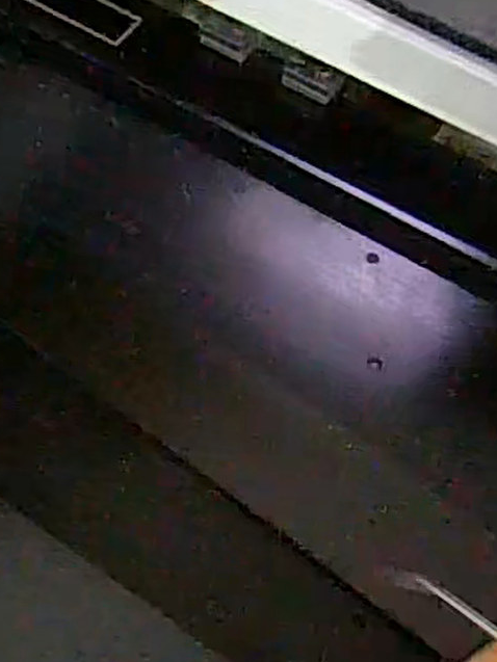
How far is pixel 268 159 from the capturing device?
29.17 inches

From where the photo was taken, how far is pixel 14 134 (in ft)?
2.540

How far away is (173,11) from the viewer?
2.486ft

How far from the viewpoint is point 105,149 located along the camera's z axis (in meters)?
0.779

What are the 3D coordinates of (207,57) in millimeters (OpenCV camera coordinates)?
(-40, -262, 755)

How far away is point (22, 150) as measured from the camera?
77.6cm

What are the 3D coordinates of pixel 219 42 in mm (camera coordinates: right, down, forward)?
(-28, -276, 753)

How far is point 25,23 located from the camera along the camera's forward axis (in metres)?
0.786

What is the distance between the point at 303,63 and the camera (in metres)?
0.726

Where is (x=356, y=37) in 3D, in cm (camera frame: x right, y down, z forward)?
(9.2, -25.0, 67.3)

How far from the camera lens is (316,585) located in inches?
22.02

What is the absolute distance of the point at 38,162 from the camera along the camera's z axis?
0.776 metres
